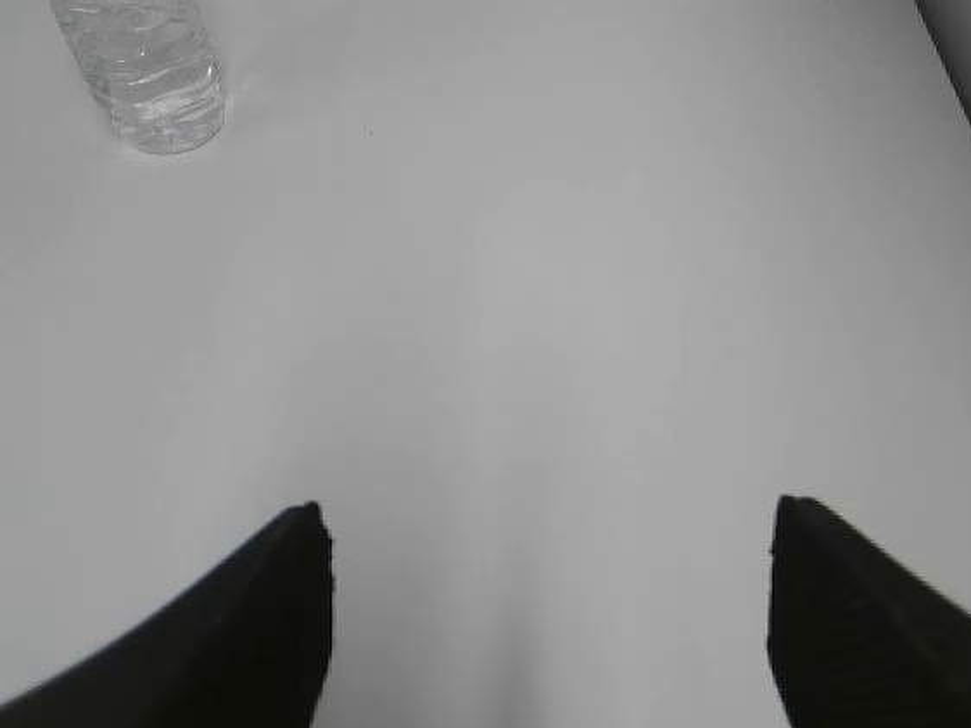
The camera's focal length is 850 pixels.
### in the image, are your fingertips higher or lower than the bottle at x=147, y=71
lower

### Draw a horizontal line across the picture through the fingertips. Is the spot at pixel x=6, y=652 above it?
no

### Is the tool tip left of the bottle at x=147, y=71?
no

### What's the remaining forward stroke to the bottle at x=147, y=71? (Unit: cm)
roughly 39.5 cm

